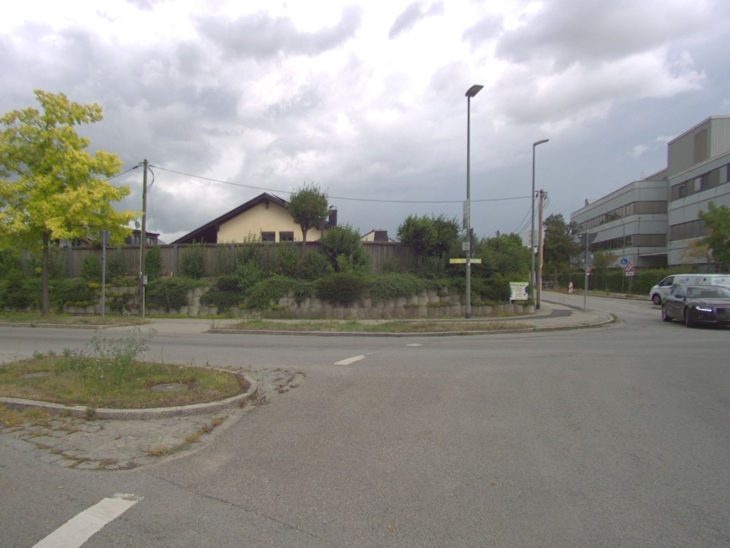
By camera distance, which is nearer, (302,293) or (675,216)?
(302,293)

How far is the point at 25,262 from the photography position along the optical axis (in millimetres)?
24546

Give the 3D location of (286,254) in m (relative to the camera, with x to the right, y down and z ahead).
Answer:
(-3.44, -0.83, 21.35)

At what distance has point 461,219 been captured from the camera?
757 inches

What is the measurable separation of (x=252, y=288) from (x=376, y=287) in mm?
5037

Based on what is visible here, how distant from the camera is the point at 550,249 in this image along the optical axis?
203 ft

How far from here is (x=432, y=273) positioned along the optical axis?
2095cm

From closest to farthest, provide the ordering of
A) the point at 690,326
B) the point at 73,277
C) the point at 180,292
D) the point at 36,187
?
the point at 36,187 < the point at 690,326 < the point at 180,292 < the point at 73,277

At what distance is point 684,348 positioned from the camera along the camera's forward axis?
1088cm

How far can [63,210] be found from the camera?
47.5 feet

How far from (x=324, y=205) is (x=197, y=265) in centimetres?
645

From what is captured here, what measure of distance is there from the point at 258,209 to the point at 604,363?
34160 mm

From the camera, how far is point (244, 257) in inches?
844

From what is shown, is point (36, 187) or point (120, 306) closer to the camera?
point (36, 187)

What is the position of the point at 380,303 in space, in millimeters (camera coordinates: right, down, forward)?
(551, 1105, 19437)

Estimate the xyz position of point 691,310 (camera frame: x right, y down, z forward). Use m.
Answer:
(10.62, 1.18, 17.44)

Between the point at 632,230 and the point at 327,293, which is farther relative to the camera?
the point at 632,230

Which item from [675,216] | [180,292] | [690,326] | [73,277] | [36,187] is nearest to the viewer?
[36,187]

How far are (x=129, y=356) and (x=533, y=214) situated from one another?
22365 millimetres

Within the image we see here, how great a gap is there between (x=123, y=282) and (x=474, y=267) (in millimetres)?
15354

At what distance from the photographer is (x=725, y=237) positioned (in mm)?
34301

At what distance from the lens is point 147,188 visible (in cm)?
2072

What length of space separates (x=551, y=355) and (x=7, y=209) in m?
15.4
